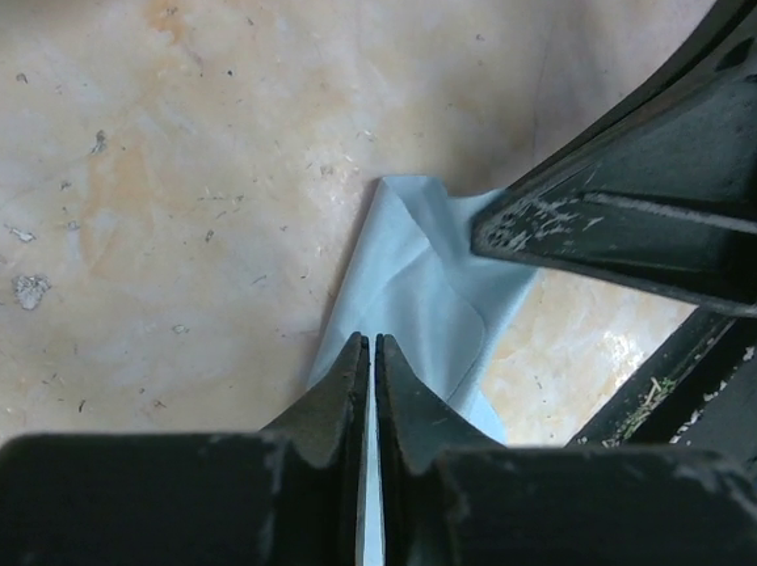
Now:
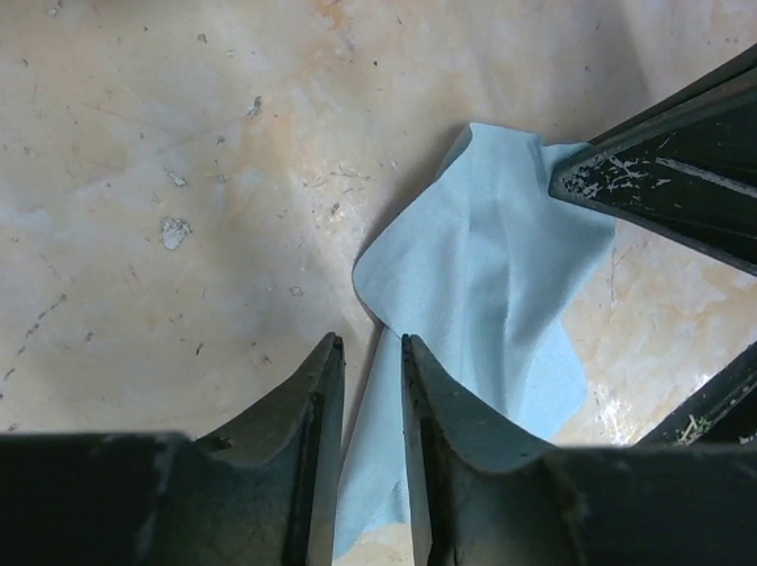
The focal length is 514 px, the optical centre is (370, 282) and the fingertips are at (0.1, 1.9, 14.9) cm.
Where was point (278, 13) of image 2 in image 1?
[106, 37]
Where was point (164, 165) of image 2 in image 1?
[4, 222]
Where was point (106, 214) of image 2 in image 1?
out of view
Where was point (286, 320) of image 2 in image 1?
[175, 360]
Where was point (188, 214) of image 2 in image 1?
[42, 269]
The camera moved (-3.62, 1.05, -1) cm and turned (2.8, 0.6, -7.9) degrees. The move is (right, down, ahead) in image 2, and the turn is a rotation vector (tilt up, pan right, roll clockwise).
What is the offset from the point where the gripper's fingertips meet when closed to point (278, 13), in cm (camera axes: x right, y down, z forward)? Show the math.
In image 1: (106, 37)
Lens distortion: small
Corrected for the turn = (106, 37) rotated by (-2.8, -0.6, 7.9) degrees = (139, 33)
Parallax in x = 139 − 278 = -139 px
Pixels from centre = 139 − 370 = -231 px
Depth = (focal length × move right − pixels from centre × move ahead) ÷ parallax = (514 × (-3.62) − (-231) × (-1)) ÷ (-139) = (-1860.68 − 231) ÷ (-139) = -2091.68 ÷ (-139) = 15.0 cm
Right of the camera = (x − centre x) × depth ÷ focal length = (278 − 370) × 15.0 ÷ 514 = -2.7 cm
Down from the camera = (y − centre y) × depth ÷ focal length = (13 − 282) × 15.0 ÷ 514 = -7.9 cm
Offset = (right, down, depth) − fingertips = (-2.7, -7.9, 15.0) − (0.1, 1.9, 14.9) = (-2.8, -9.8, 0.1) cm
Between the fingers? no
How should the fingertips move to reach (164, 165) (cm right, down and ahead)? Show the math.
In image 1: (4, 222)
Lens distortion: small
Corrected for the turn = (4, 222) rotated by (-2.8, -0.6, 7.9) degrees = (8, 197)
Parallax in x = 8 − 164 = -156 px
Pixels from centre = 8 − 370 = -362 px
Depth = (focal length × move right − pixels from centre × move ahead) ÷ parallax = (514 × (-3.62) − (-362) × (-1)) ÷ (-156) = (-1860.68 − 362) ÷ (-156) = -2222.68 ÷ (-156) = 14.2 cm
Right of the camera = (x − centre x) × depth ÷ focal length = (164 − 370) × 14.2 ÷ 514 = -5.7 cm
Down from the camera = (y − centre y) × depth ÷ focal length = (165 − 282) × 14.2 ÷ 514 = -3.2 cm
Offset = (right, down, depth) − fingertips = (-5.7, -3.2, 14.2) − (0.1, 1.9, 14.9) = (-5.8, -5.1, -0.7) cm
Between the fingers? no
